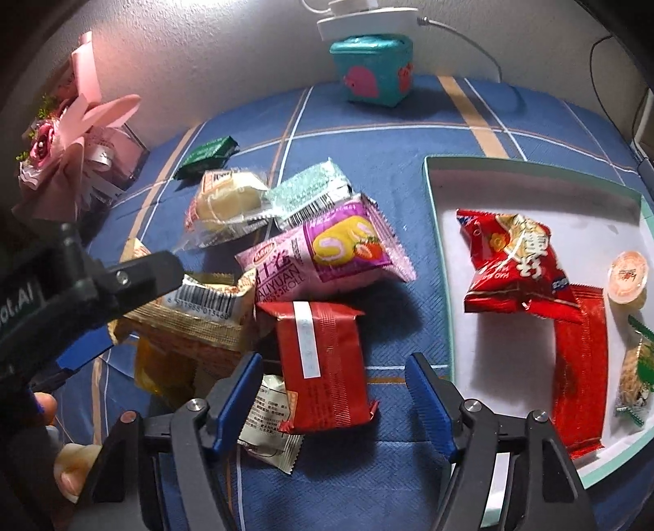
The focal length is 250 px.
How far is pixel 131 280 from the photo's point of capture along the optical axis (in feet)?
0.237

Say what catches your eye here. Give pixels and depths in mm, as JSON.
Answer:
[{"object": "beige paper-look snack packet", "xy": [204, 310], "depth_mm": 113}, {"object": "red packet", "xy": [327, 363], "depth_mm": 119}, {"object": "red crinkled foil bag", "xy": [518, 261], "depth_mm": 96}]

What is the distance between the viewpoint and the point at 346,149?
0.213 meters

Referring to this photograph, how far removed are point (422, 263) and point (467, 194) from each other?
0.071 metres

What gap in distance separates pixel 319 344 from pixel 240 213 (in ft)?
0.347

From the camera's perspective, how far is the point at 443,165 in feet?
0.502

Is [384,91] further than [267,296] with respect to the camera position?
Yes

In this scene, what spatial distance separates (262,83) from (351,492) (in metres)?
0.498

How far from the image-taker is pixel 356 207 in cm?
14.5

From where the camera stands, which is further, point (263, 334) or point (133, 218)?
point (133, 218)

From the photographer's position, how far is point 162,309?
0.348 ft

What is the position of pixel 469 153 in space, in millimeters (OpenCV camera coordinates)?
(126, -122, 180)

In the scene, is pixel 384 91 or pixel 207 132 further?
pixel 207 132

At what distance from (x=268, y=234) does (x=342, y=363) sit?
126mm

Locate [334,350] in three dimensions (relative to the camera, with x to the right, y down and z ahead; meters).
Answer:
(0.001, 0.031, 0.121)

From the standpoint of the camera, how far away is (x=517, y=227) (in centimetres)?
10.6

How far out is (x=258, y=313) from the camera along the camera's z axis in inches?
5.44

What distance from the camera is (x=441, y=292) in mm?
147
